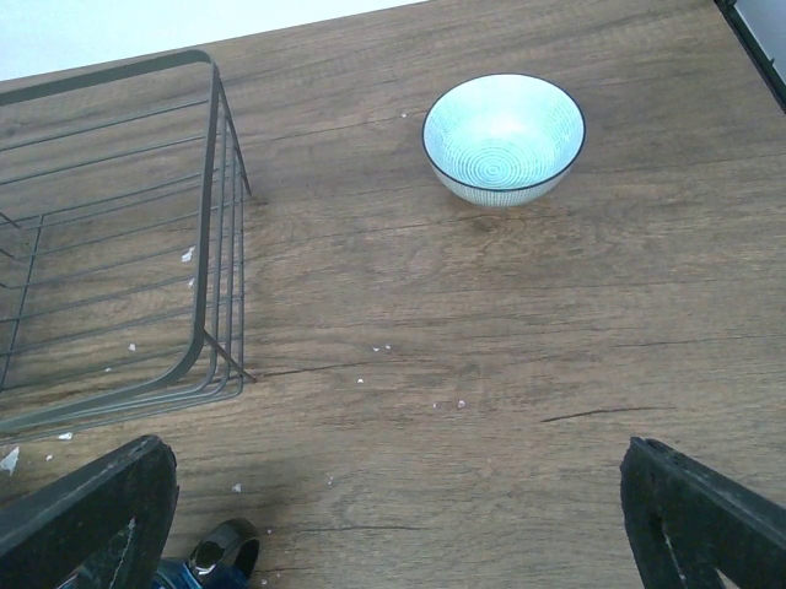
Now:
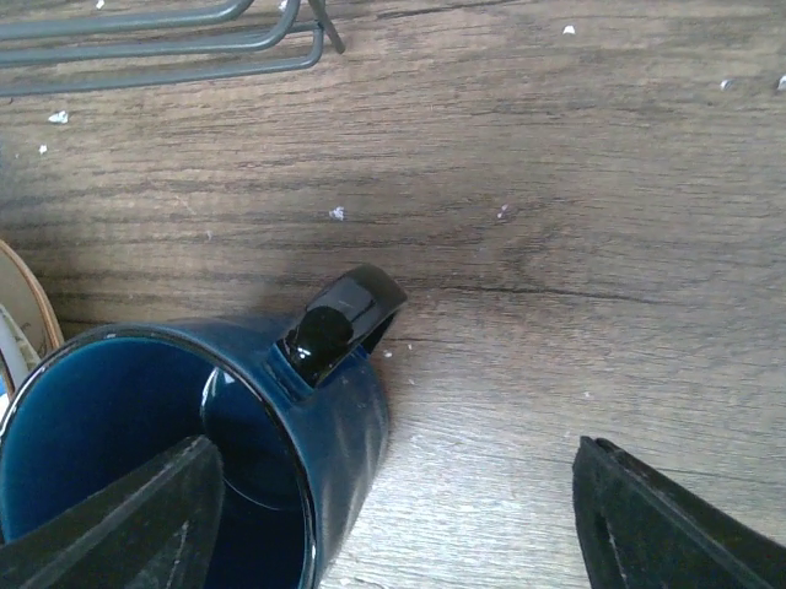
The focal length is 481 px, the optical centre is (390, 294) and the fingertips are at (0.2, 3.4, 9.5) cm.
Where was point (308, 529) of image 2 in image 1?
out of view
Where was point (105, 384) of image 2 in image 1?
out of view
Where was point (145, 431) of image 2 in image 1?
out of view
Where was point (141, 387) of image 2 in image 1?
out of view
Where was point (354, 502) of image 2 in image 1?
out of view
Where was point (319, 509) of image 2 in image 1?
out of view
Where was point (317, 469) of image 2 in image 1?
out of view
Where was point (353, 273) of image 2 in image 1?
[229, 521]
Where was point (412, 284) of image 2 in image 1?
[280, 530]
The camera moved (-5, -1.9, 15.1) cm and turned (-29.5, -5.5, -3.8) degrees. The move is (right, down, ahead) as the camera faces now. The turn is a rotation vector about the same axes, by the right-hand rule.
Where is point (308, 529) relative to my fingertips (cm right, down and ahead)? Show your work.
Same point in image 1: out of view, so can't triangulate
Depth ≈ 10.4 cm
Right of the camera = (x − centre x) × depth ÷ focal length = (308 − 390) × 10.4 ÷ 481 = -1.8 cm
Down from the camera = (y − centre y) × depth ÷ focal length = (529 − 294) × 10.4 ÷ 481 = 5.1 cm
Offset = (right, down, depth) − fingertips = (-1.8, 5.1, 10.4) − (0.2, 3.4, 9.5) = (-2.0, 1.7, 0.9) cm
If I closed now, would that point be between the fingertips? no
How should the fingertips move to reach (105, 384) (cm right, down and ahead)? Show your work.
Same point in image 1: out of view, so can't triangulate
Depth ≈ 13.7 cm
Right of the camera = (x − centre x) × depth ÷ focal length = (105 − 390) × 13.7 ÷ 481 = -8.1 cm
Down from the camera = (y − centre y) × depth ÷ focal length = (384 − 294) × 13.7 ÷ 481 = 2.6 cm
Offset = (right, down, depth) − fingertips = (-8.1, 2.6, 13.7) − (0.2, 3.4, 9.5) = (-8.3, -0.8, 4.2) cm
If I closed now, would that point be between the fingertips? no
